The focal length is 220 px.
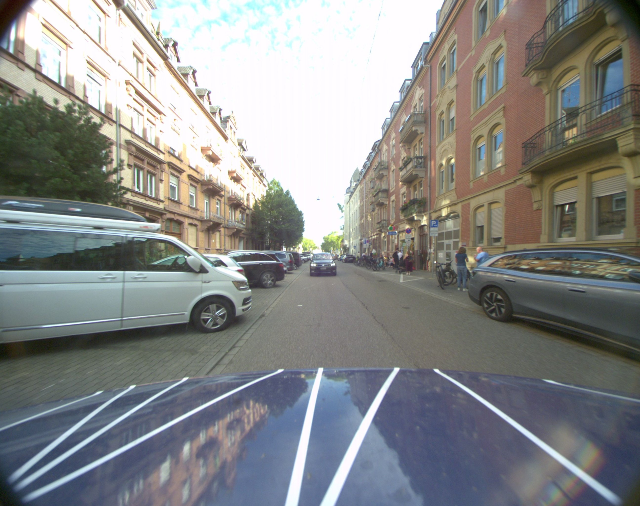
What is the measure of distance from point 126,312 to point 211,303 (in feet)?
4.05

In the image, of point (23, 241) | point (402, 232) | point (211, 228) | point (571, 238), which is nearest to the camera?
point (23, 241)

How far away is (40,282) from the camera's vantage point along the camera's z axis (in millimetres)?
3114

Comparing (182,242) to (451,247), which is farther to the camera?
(182,242)

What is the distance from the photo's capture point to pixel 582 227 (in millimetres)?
6888

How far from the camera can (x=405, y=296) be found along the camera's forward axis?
8477 mm

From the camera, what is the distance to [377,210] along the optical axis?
31338 millimetres

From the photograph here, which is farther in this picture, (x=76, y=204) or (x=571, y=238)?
(x=571, y=238)

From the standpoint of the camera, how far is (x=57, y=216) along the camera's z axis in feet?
11.5

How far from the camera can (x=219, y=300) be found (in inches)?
171

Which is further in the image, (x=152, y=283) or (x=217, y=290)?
(x=217, y=290)

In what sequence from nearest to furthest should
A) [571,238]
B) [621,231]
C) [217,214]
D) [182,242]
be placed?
[621,231] < [571,238] < [182,242] < [217,214]

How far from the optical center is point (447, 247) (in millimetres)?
14898

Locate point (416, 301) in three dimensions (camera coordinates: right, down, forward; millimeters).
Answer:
(3304, 1575, 7773)

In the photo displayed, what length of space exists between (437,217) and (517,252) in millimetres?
6957

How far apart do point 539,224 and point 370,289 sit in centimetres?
663

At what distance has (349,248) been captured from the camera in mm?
66569

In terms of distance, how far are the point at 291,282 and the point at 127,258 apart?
9.45 meters

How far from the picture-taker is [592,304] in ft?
10.5

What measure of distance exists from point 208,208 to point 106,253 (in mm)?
23067

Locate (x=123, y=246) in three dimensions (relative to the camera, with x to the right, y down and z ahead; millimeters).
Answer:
(-3241, -147, 3674)

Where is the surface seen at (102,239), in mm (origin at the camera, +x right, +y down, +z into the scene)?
(-3490, -256, 3577)

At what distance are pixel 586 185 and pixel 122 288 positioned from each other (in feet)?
39.3
